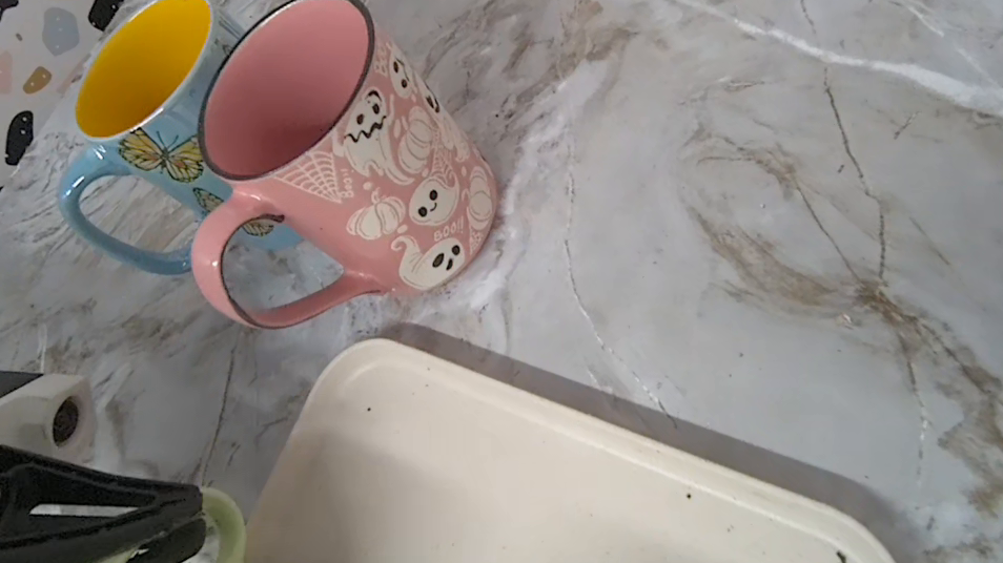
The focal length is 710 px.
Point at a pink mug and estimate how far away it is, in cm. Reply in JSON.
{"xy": [335, 146], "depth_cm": 26.8}
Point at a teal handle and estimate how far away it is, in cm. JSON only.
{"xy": [97, 163], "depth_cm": 34.6}
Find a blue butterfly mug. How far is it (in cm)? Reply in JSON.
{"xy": [154, 71], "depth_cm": 37.6}
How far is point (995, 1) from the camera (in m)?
0.31
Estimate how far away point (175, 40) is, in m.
0.37
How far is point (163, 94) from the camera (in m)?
0.38
